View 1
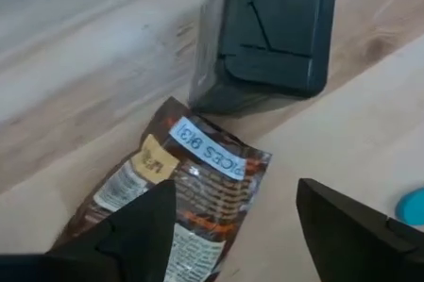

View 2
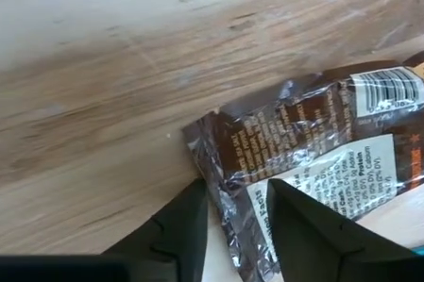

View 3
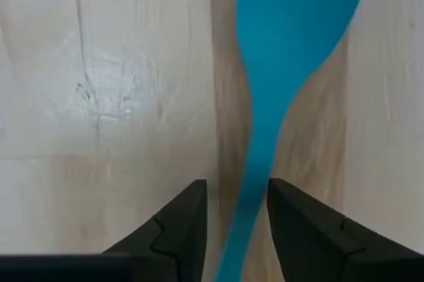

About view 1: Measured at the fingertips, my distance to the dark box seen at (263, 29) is 5.8 cm.
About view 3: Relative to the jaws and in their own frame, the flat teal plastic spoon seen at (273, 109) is 1.0 cm to the right, 2.9 cm up and 0.6 cm forward.
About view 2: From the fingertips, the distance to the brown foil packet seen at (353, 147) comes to 4.5 cm.
